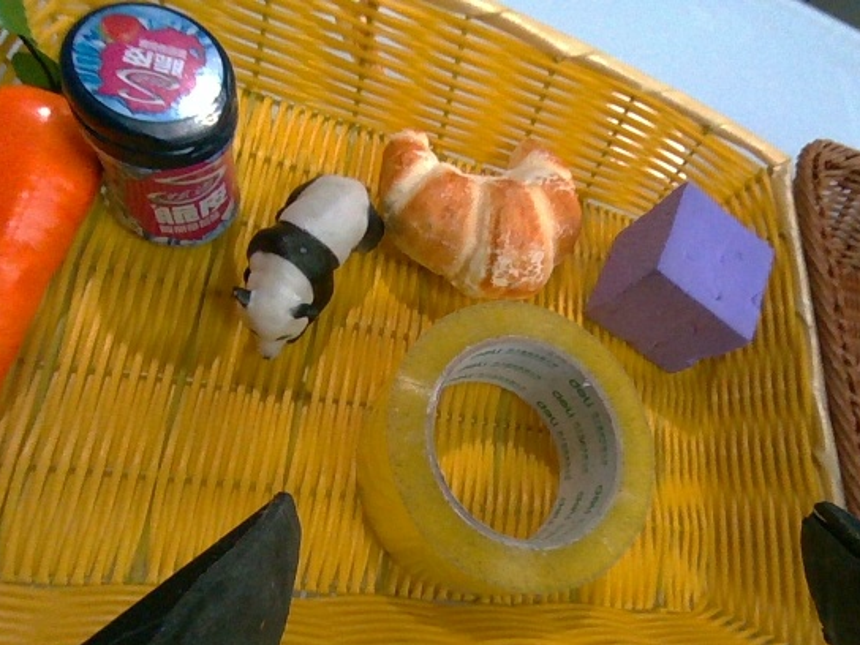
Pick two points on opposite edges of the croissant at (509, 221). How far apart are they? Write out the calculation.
Physical size ≈ 9.0 cm
Edge pixels: (380, 208), (579, 229)
Size in the image = √((579 − 380)² + (229 − 208)²) = 200 px
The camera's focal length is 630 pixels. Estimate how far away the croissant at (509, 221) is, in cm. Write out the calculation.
Distance from the camera = focal length × physical size ÷ size in the image = 630 × 9.0 ÷ 200 = 28.4 cm
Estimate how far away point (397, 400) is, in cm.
21.7
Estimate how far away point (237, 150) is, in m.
0.28
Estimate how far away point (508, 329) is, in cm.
24.6
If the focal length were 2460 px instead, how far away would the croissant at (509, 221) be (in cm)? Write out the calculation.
Distance from the camera = focal length × physical size ÷ size in the image = 2460 × 9.0 ÷ 200 = 110.7 cm
